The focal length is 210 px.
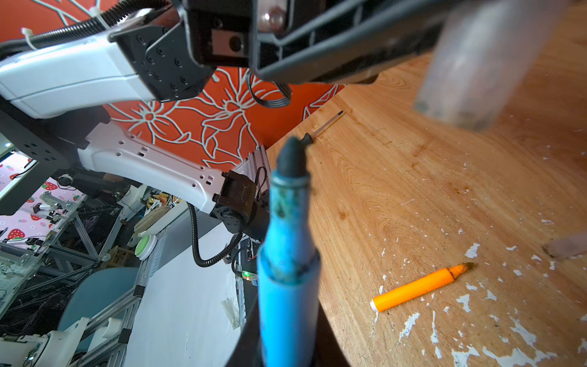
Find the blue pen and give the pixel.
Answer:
[290,254]

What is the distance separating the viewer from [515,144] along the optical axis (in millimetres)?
278

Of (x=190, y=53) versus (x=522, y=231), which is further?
(x=522, y=231)

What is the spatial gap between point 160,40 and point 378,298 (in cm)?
34.3

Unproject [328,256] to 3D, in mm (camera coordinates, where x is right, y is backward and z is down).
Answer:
(69, -344, 125)

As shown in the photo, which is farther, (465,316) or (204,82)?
(465,316)

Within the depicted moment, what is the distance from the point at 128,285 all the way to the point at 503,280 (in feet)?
4.63

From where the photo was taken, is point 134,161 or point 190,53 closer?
point 190,53

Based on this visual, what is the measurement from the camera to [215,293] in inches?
17.53

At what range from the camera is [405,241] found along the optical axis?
0.953ft

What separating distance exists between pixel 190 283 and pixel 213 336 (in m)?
0.16

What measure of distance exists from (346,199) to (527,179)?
23.0 centimetres

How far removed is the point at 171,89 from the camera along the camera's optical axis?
187 millimetres

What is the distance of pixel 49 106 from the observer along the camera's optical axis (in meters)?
0.23

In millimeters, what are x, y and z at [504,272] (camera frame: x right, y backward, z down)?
(233, -220, 96)

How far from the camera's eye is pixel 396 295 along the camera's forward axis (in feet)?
0.83

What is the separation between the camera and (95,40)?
183mm

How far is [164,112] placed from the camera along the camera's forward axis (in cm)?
58.3

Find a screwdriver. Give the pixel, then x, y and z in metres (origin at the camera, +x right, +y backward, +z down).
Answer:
[320,127], at (0.092, -0.558, -0.126)
